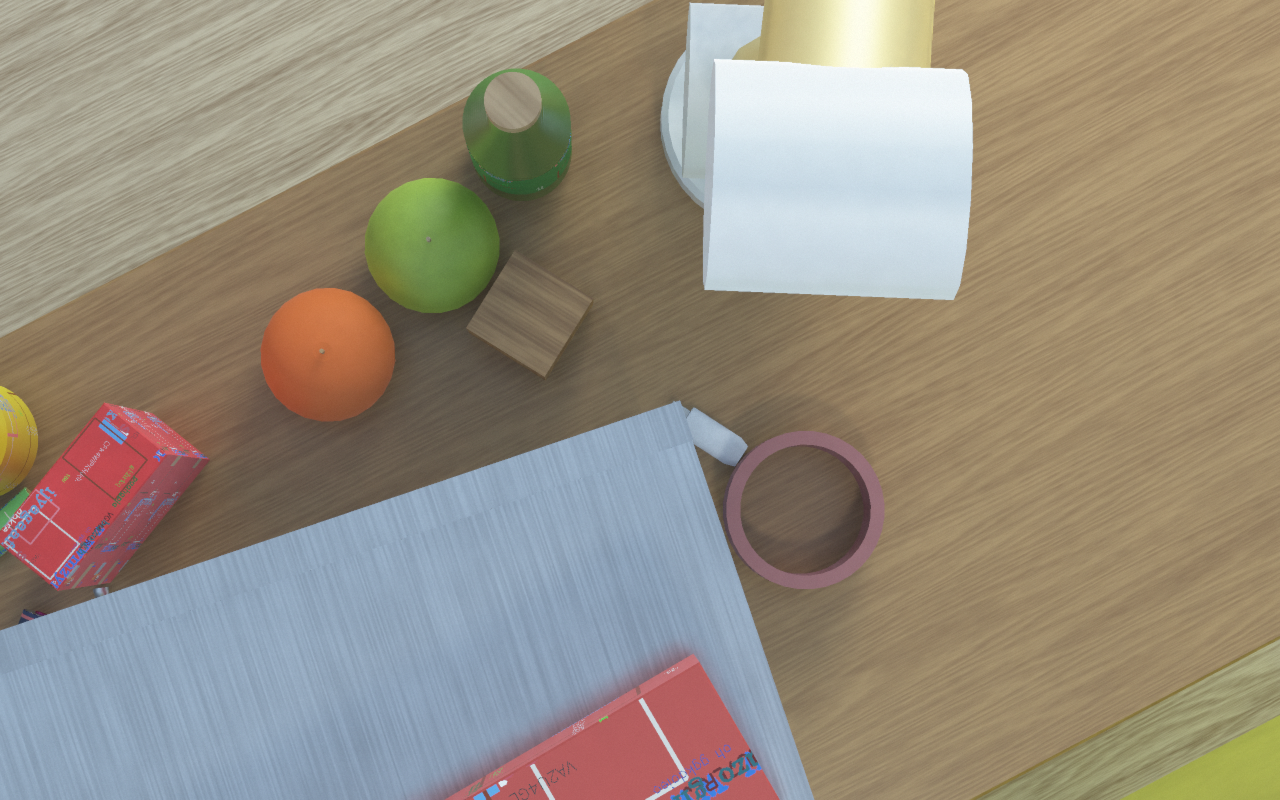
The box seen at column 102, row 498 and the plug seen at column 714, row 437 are 0.38 metres apart.
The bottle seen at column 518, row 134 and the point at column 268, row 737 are 0.49 metres apart.
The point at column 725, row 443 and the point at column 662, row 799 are 0.67 metres apart.
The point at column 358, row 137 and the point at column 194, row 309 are 0.77 metres apart.
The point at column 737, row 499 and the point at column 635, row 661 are 0.55 metres apart.
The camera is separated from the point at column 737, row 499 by 1.80 metres.
